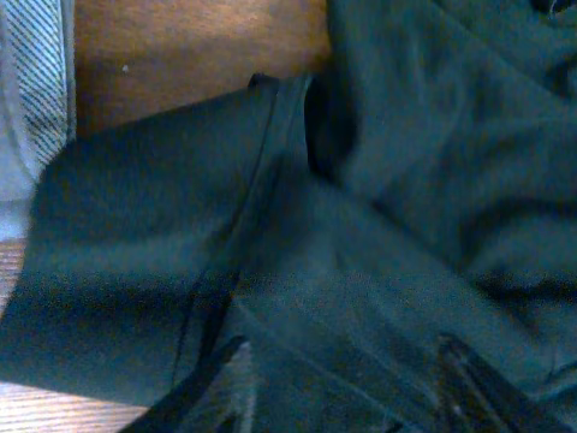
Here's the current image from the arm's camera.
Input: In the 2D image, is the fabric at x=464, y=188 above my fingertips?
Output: Yep
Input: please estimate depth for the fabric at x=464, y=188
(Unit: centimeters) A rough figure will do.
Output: 20
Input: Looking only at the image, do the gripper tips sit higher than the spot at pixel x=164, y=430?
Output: Yep
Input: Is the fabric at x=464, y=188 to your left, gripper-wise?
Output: Nope
